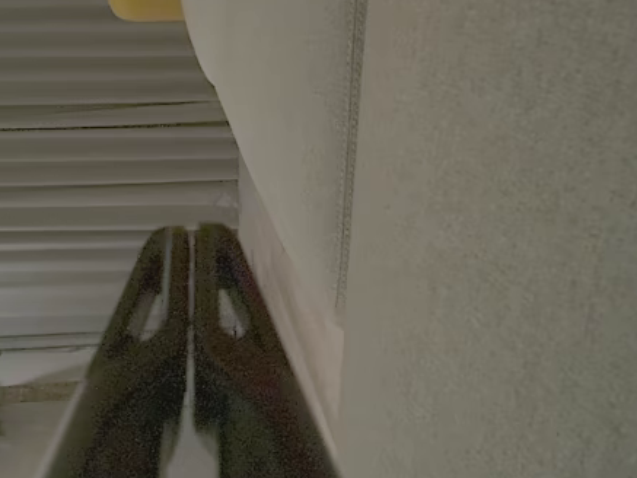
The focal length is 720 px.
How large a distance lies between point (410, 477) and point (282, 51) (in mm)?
454

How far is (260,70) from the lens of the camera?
77.8 centimetres

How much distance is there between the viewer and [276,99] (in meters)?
0.722

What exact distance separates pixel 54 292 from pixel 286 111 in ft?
11.867

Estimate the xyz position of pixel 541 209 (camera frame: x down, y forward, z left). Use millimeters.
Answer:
(-9, 217, -61)

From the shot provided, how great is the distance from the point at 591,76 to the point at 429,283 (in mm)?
122

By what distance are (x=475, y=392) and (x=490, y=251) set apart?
0.050 m

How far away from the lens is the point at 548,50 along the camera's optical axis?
208mm

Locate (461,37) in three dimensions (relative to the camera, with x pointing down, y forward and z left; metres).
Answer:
(-0.070, 0.258, -0.049)

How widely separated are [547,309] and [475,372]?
5.1cm

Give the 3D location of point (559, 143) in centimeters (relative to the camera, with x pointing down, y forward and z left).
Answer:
(-2.6, 20.7, -6.3)

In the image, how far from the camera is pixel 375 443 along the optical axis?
383 millimetres

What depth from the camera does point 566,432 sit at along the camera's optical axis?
212 mm

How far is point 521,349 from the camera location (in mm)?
232

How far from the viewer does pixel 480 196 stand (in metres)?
0.250

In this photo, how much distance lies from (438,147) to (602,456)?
0.407 feet

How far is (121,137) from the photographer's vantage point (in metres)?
3.693

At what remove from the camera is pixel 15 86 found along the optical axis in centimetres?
346.0
